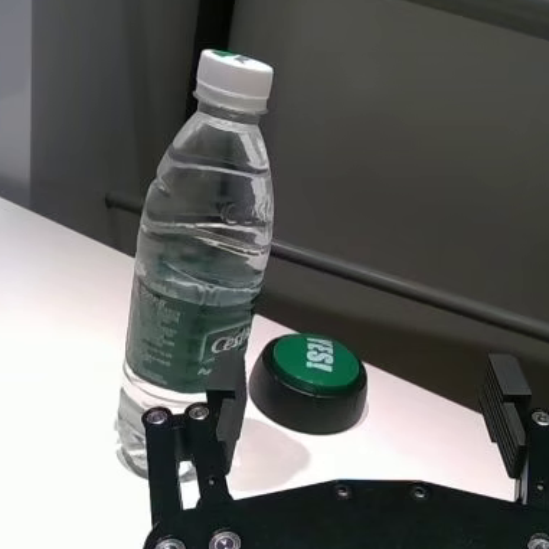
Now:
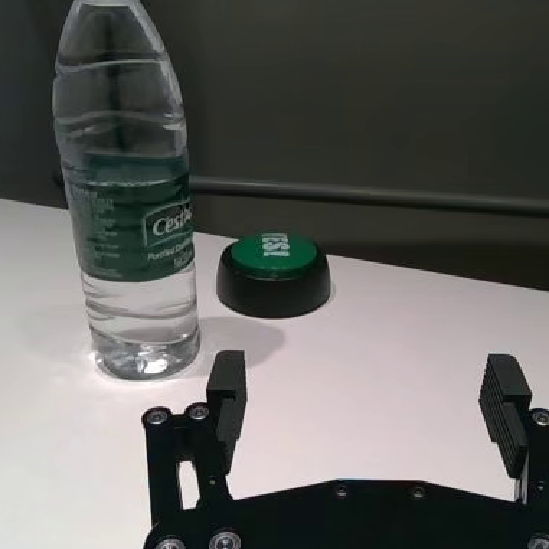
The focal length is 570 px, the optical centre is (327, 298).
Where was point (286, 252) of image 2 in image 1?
[329, 367]
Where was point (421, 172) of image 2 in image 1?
[465, 272]
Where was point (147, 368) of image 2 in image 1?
hidden
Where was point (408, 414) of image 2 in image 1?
out of view
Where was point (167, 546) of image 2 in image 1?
on the gripper
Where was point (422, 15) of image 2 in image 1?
[502, 125]
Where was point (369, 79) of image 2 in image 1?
[435, 173]
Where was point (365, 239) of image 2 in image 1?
[393, 323]
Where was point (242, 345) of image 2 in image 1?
[265, 458]
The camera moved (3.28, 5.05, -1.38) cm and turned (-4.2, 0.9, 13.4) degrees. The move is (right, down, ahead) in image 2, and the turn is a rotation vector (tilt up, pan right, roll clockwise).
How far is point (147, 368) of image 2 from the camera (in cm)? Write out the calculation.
Same point in image 1: hidden, so can't triangulate
Depth by eye ≈ 32.2 cm
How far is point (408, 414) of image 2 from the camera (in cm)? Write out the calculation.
Same point in image 1: out of view, so can't triangulate
Depth by eye ≈ 32.0 cm
